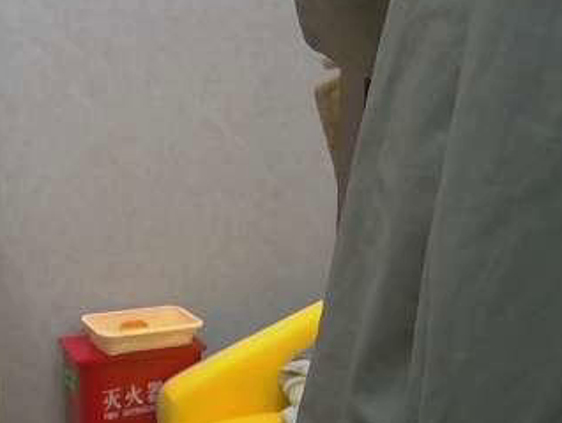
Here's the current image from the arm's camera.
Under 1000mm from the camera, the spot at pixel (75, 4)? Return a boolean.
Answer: false
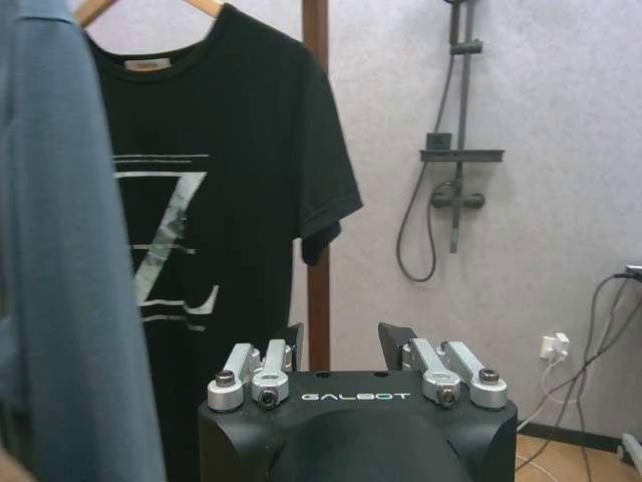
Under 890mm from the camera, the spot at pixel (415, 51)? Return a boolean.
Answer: false
